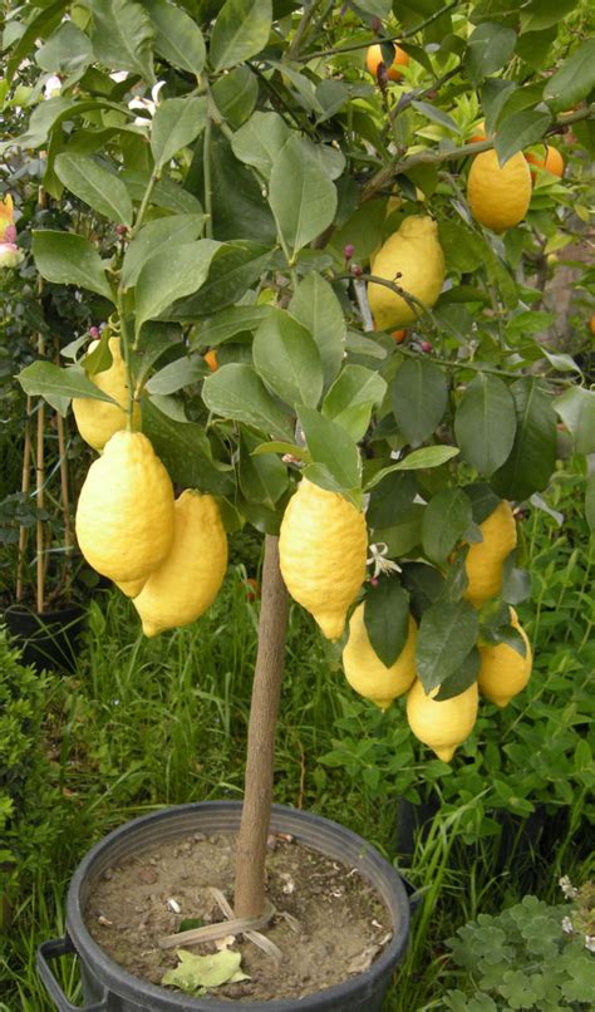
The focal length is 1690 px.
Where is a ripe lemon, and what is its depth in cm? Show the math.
Pixel: (323, 554)
Edges: (315, 485), (332, 638)
Span in the image = √((332 - 315)² + (638 - 485)²) = 154 px
Actual span ≈ 10.8 cm
Distance from the camera = focal length · actual span / span in the image = 1690 · 10.8 / 154 = 118.5 cm
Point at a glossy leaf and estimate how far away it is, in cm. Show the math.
Pixel: (300, 196)
Edges: (293, 136), (305, 244)
Span in the image = √((305 - 293)² + (244 - 136)²) = 109 px
Actual span ≈ 7.8 cm
Distance from the camera = focal length · actual span / span in the image = 1690 · 7.8 / 109 = 120.9 cm
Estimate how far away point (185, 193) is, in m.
1.270
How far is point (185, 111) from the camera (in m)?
1.233
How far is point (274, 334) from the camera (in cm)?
116.2
